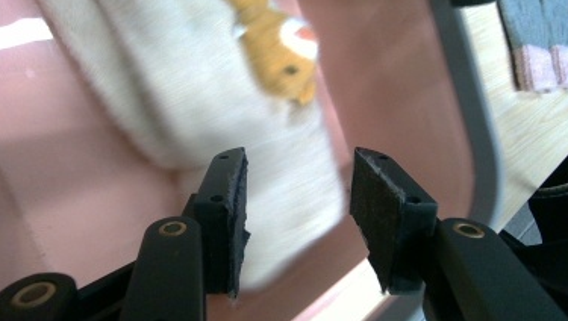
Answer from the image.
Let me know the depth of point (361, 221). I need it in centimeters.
About 9.8 cm.
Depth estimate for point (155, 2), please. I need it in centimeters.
Around 11.7 cm.
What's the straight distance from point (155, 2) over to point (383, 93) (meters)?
~0.127 m
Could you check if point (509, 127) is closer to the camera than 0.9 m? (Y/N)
Y
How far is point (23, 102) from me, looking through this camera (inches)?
Close to 5.0 in.
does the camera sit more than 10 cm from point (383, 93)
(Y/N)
Y
